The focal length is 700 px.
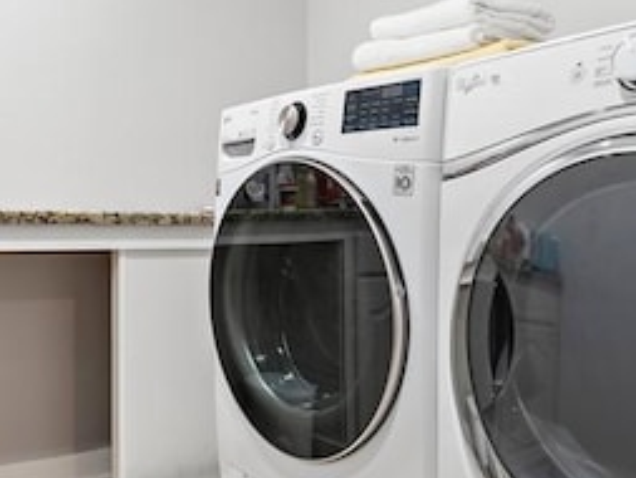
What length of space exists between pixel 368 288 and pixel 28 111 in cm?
128

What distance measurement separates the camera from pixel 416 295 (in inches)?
46.5

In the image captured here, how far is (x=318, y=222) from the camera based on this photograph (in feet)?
4.50

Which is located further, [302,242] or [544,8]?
[544,8]

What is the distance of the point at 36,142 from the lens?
79.2 inches

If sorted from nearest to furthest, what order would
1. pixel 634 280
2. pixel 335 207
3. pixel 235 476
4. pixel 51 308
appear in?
pixel 634 280 → pixel 335 207 → pixel 235 476 → pixel 51 308

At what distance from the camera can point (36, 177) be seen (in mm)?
2013

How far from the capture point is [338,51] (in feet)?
8.33

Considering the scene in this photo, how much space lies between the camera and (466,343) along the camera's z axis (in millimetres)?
1088

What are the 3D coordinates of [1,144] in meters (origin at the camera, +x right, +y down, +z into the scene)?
(-0.94, -0.28, 1.94)

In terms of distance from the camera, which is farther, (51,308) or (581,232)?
(51,308)

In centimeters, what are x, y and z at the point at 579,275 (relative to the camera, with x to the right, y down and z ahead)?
(33, 4, 98)

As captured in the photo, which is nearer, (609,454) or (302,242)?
(609,454)

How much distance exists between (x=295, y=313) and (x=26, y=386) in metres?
1.08

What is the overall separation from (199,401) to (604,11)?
4.63 ft

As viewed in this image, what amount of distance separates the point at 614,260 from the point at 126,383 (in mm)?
1228

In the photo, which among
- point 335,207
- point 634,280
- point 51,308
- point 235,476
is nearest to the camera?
point 634,280

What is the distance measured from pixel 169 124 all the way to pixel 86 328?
728 millimetres

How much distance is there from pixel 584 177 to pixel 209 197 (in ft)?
5.30

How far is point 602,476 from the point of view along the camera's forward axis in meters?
0.98

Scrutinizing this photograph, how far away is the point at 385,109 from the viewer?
123 centimetres

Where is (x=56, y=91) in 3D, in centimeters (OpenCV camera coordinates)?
(-81, -45, 205)

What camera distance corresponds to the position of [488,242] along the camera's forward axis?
41.7 inches
